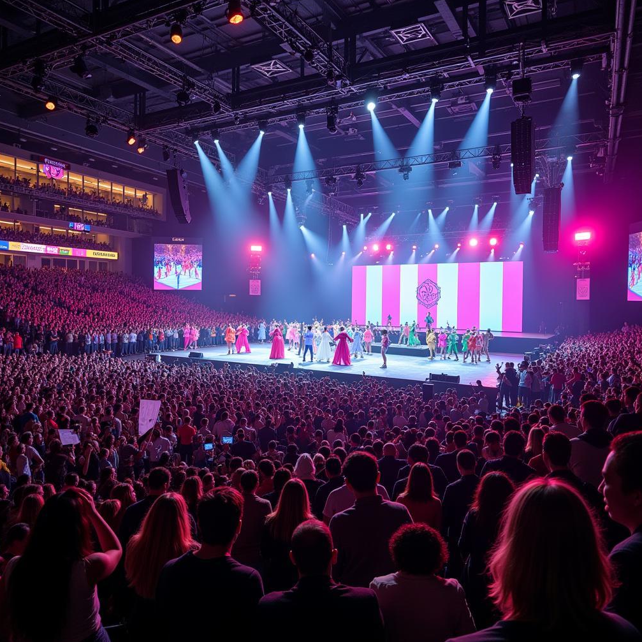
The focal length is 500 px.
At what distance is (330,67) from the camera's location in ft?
37.0

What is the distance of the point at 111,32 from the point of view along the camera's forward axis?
386 inches

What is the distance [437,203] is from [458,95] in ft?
35.9

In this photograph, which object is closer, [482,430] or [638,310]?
[482,430]

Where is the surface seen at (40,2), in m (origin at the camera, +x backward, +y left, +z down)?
(-8.90, 5.01, -5.69)

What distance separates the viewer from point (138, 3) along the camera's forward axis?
935 centimetres

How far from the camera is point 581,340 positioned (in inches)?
788

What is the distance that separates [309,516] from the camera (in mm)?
3233

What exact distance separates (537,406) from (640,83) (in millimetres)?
11856

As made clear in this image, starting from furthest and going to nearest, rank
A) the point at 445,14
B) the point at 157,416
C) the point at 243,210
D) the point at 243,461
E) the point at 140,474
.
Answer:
the point at 243,210
the point at 445,14
the point at 157,416
the point at 140,474
the point at 243,461

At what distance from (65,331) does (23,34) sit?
37.4ft

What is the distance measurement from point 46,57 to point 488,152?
13.1m

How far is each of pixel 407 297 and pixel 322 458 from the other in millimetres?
24914

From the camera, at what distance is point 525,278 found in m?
26.3

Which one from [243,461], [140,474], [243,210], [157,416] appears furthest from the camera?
[243,210]

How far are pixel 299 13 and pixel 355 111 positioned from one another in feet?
18.8

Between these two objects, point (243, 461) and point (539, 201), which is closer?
point (243, 461)

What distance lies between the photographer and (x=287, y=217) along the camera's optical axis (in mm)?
31074

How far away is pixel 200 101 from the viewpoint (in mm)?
15933

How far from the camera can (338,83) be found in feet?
38.7

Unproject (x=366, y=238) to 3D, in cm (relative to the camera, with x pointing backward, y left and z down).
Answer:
(-3098, -286, -513)

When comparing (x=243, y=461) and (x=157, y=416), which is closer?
(x=243, y=461)

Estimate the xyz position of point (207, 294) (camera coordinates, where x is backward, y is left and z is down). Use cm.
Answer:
(-3150, 719, -170)
